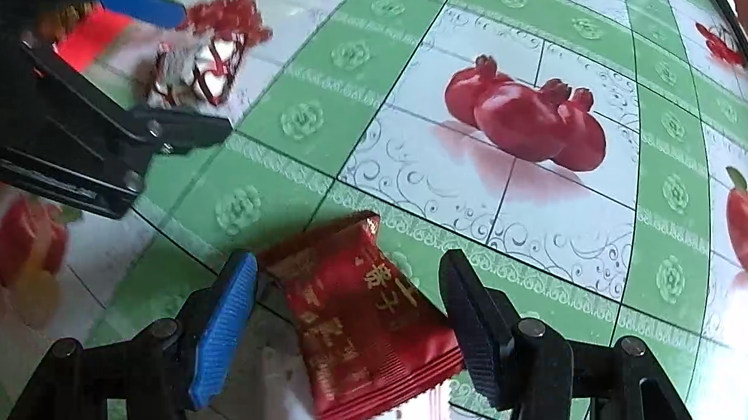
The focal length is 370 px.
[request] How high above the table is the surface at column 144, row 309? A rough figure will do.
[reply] 0 cm
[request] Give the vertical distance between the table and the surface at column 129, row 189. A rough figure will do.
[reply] 5 cm
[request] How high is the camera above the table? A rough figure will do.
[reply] 14 cm
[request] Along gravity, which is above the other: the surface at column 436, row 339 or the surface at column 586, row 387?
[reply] The surface at column 586, row 387
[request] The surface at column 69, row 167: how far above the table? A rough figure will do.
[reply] 7 cm
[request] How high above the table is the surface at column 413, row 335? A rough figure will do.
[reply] 2 cm
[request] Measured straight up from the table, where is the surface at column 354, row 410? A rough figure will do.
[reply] 2 cm
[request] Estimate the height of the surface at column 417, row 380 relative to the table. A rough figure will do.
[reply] 2 cm
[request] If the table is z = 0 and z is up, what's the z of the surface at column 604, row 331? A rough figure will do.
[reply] 0 cm
